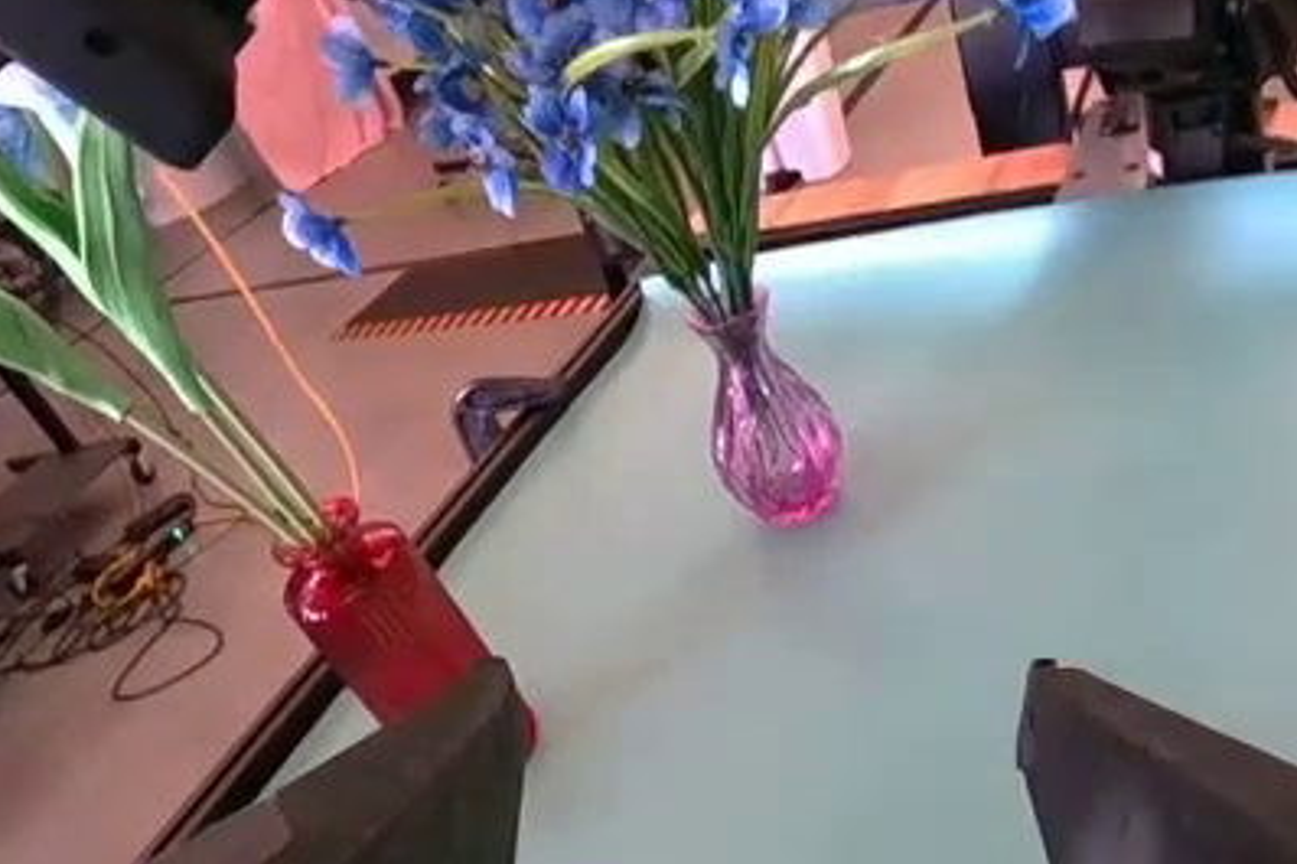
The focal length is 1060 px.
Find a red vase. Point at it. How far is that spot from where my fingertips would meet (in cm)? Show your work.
Where the fingertips would meet: at (782, 710), depth ≈ 11.0 cm
Red vase: at (382, 617), depth ≈ 38.8 cm
Forward = object depth − fingertip depth = 38.8 − 11.0 = 27.8 cm
Right of the fingertips ≈ -12.1 cm
Down from the fingertips ≈ 1.5 cm
Straight-line distance = √(forward² + right² + down²) = √(27.8² + (-12.1)² + 1.5²) = 30.4 cm
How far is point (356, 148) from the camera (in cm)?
532.0
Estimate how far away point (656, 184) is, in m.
0.385
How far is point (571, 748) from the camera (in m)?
0.441
